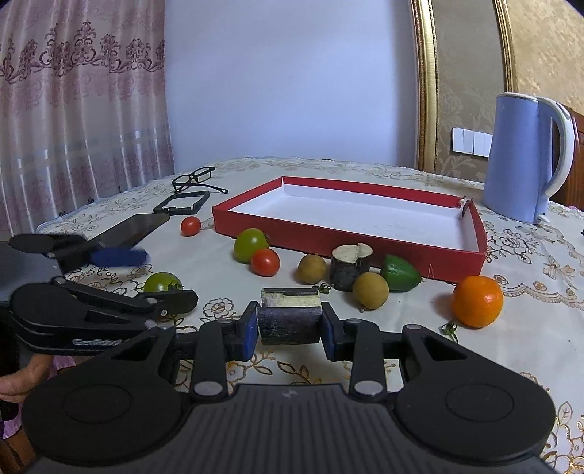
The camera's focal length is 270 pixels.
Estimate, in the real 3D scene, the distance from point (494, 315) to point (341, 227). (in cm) about 22.1 centimetres
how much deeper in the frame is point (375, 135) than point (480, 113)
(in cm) about 26.7 centimetres
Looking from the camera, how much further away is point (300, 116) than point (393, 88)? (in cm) about 17.1 centimetres
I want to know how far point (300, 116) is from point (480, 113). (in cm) about 72.5 centimetres
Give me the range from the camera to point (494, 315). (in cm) about 15.4 centimetres
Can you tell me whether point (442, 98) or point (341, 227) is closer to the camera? point (341, 227)
